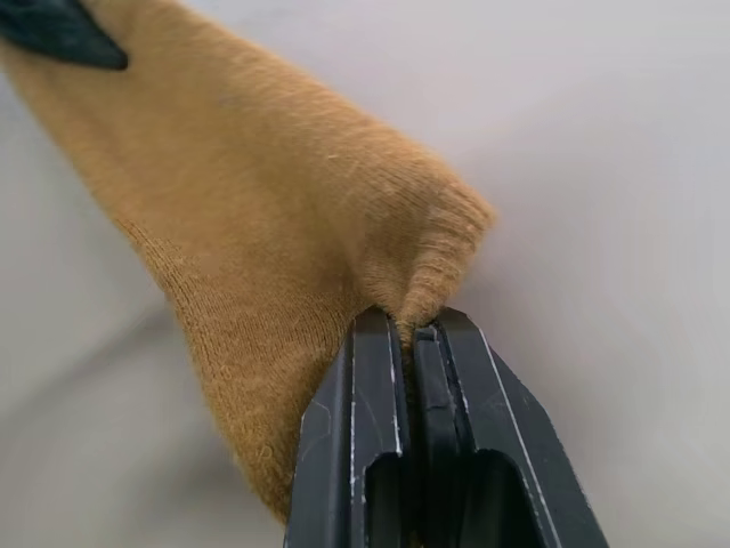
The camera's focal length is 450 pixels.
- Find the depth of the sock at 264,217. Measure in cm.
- 10.8 cm
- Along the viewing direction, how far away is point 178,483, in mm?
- 84 mm
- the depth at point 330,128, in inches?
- 4.0 in
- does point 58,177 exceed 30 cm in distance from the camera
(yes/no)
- no
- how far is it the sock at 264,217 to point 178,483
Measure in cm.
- 6.0 cm
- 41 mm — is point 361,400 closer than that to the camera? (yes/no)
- no
